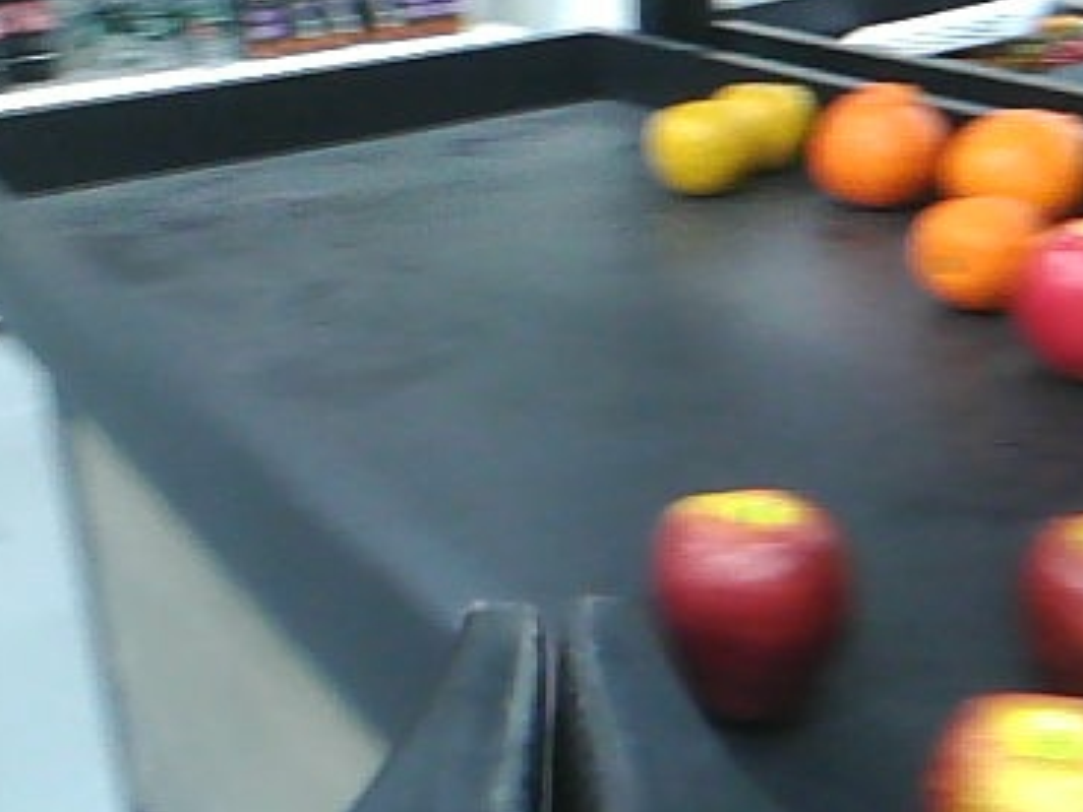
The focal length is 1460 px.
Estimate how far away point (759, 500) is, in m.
0.564
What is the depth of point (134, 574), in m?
1.161
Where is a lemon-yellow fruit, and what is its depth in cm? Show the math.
Position in the image: (700, 155)
Endpoints: (644, 147), (751, 147)
Size in pixels = 751 - 644 = 107 px
Physical size ≈ 8.6 cm
Distance = focal length · physical size / size in pixels = 1460 · 8.6 / 107 = 117.3 cm
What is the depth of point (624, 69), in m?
1.496
